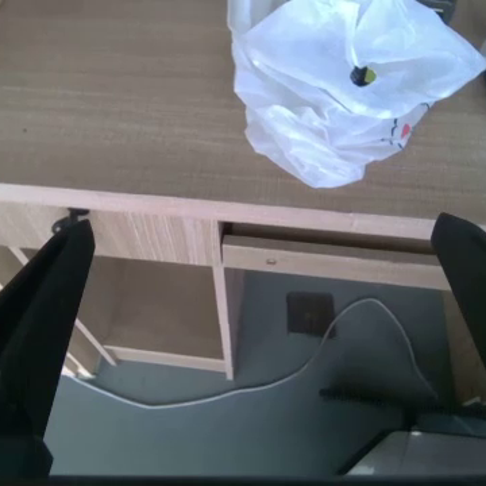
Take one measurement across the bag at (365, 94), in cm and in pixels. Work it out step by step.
Physical size ≈ 16.6 cm
Edges: (238, 94), (450, 94)
Size in pixels = 450 - 238 = 212 px
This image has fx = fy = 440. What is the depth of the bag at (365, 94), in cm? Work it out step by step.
Depth = focal length * physical size / size in pixels = 440 * 16.6 / 212 = 34.5 cm
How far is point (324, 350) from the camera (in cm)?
98.9
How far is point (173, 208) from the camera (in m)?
0.389
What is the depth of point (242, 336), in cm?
101.5
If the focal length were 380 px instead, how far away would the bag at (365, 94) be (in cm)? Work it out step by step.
Depth = focal length * physical size / size in pixels = 380 * 16.6 / 212 = 29.8 cm
